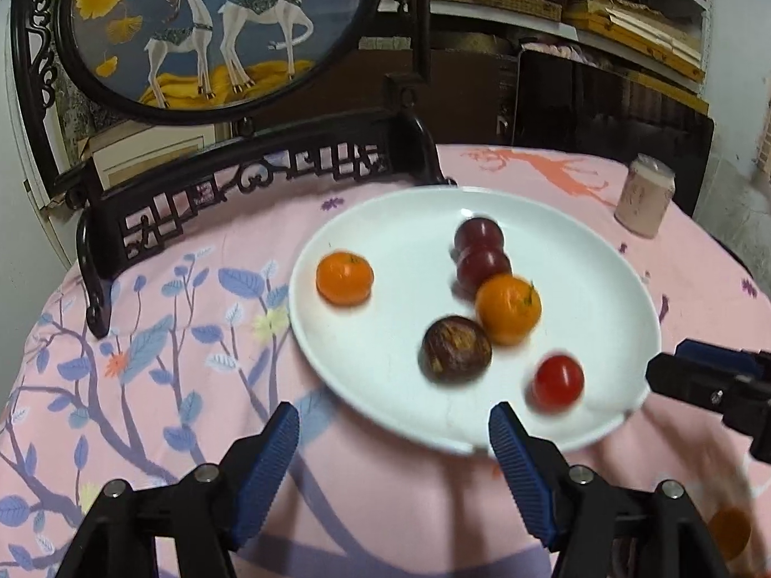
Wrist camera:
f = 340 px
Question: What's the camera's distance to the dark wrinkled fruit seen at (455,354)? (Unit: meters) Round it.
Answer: 0.18 meters

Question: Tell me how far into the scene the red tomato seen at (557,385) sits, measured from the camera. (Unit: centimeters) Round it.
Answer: 16 centimeters

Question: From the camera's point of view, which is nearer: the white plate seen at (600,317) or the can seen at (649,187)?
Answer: the white plate

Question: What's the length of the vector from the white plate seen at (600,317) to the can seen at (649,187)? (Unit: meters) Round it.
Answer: 0.21 meters

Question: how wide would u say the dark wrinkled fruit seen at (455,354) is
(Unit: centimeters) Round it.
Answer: 4 centimeters

